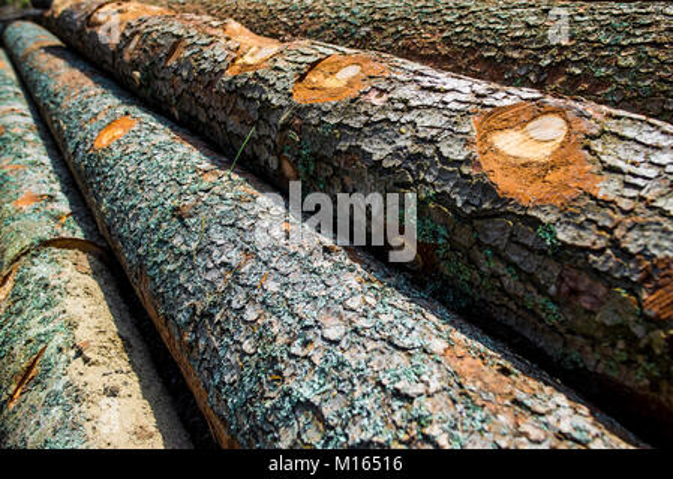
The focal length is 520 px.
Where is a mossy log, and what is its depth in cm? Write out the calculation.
Pixel: (284, 297)
Endpoints: (5, 41), (625, 445)
Apparent size = √((625 − 5)² + (445 − 41)²) = 740 px
Actual size ≈ 130.0 cm
Distance from the camera = focal length × actual size / apparent size = 520 × 130.0 / 740 = 91.4 cm
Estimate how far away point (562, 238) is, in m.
0.802
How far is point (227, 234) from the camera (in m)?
1.042
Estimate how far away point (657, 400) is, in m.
0.769
